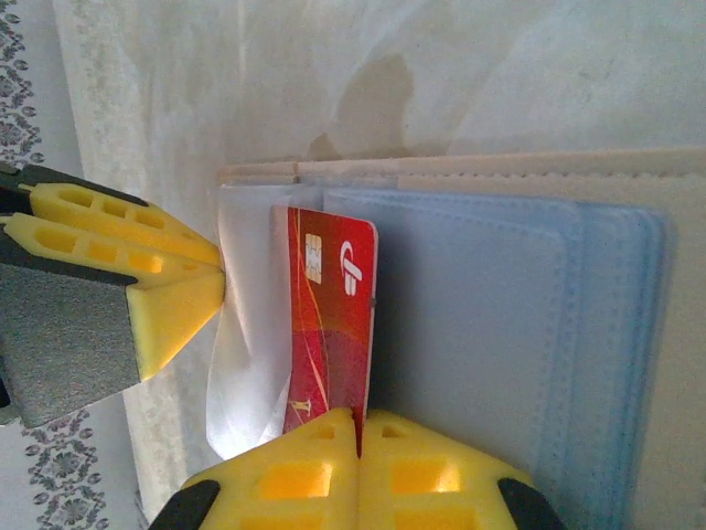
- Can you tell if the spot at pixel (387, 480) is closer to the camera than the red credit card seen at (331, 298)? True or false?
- true
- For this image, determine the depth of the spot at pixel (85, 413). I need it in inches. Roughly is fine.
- 22 inches
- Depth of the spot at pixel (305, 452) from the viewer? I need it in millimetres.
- 73 millimetres
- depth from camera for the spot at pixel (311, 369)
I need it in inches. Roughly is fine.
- 4 inches
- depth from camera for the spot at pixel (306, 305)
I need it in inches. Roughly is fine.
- 4 inches
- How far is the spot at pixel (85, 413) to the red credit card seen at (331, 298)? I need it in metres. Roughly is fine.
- 0.60 metres
